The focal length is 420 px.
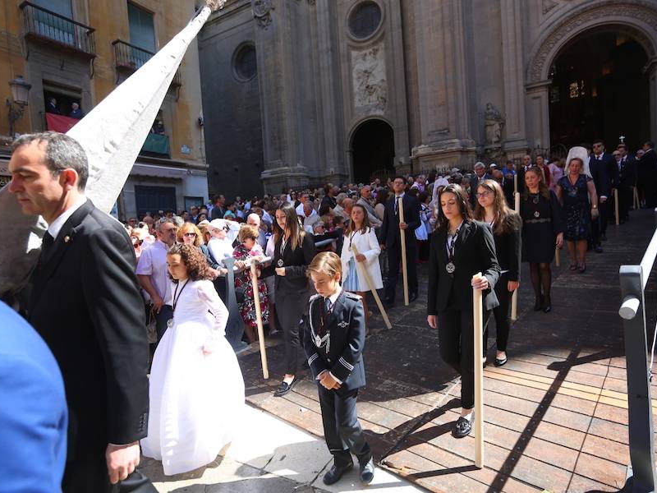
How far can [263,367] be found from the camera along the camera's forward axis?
200 inches

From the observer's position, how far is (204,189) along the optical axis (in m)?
21.0

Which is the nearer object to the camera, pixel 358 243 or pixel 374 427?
pixel 374 427

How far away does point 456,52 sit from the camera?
17.3 meters

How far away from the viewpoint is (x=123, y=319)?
176 centimetres

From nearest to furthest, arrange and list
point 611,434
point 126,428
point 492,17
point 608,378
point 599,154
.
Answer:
point 126,428 < point 611,434 < point 608,378 < point 599,154 < point 492,17

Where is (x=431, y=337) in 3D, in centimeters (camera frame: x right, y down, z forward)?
(140, 123, 568)

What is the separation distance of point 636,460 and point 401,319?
4.19 m

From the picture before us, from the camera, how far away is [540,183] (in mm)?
6026

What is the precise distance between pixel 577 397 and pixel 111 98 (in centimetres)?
432

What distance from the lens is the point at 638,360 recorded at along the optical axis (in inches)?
91.1

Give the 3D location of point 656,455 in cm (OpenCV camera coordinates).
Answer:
(222, 141, 283)

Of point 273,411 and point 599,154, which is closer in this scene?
point 273,411

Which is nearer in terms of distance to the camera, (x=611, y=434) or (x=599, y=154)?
(x=611, y=434)

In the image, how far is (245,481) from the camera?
3.18 m

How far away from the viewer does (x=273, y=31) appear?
21.6 m

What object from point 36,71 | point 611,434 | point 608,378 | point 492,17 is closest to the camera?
point 611,434

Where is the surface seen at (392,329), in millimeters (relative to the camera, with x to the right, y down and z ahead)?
(945, 1206, 6141)

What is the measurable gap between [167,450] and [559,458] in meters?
2.92

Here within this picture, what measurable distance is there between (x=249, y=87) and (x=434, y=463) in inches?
1055

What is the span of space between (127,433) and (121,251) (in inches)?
29.4

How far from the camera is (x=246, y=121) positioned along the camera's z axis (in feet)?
88.3

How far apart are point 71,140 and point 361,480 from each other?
9.20 ft
